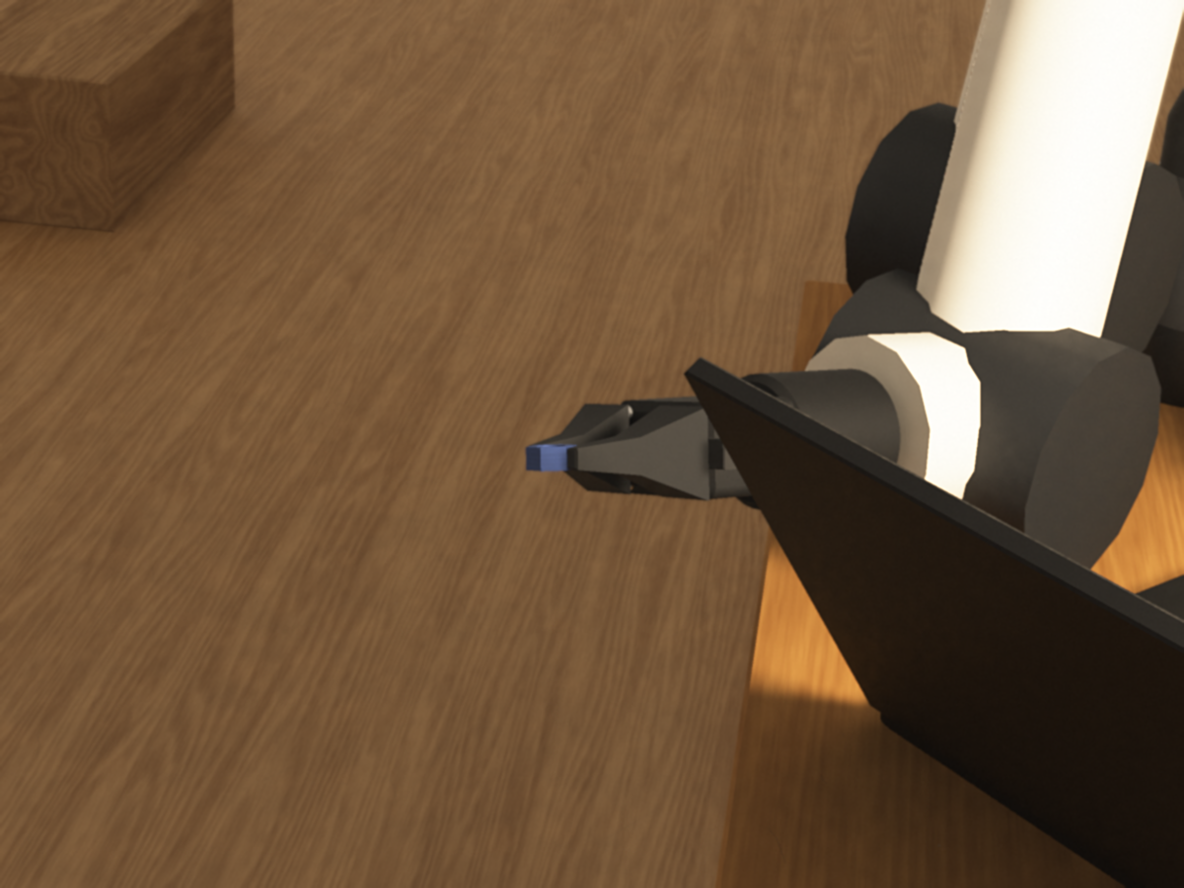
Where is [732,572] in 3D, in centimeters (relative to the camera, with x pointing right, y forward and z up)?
(16.3, 257.5, -14.9)

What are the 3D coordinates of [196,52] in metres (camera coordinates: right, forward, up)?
(-0.672, 3.783, 0.665)

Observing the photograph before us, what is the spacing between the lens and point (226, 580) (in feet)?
8.20

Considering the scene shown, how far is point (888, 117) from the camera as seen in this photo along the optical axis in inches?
165.93

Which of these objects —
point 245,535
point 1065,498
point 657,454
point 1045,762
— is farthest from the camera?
point 245,535

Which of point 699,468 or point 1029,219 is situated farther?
point 1029,219

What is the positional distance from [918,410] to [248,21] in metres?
3.92

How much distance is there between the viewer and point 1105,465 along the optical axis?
0.91 metres

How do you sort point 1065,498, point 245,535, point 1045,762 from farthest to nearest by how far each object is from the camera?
point 245,535 → point 1065,498 → point 1045,762

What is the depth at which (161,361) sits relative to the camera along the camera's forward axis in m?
3.03

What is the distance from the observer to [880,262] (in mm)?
990

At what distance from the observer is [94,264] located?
3336 mm

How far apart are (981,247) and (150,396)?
2.16 metres

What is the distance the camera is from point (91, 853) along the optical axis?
203.4cm

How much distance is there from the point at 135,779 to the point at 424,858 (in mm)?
305

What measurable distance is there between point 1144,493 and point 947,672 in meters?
0.33

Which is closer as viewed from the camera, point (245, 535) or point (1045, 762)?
point (1045, 762)

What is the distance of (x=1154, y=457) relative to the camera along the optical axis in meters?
1.05

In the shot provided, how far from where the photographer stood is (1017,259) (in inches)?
35.34

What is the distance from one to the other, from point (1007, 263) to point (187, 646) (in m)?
1.61

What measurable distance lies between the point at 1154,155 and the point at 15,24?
6.667 ft

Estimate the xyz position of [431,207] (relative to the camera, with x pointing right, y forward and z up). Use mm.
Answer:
(-262, 3638, 386)

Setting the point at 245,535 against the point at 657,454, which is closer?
the point at 657,454
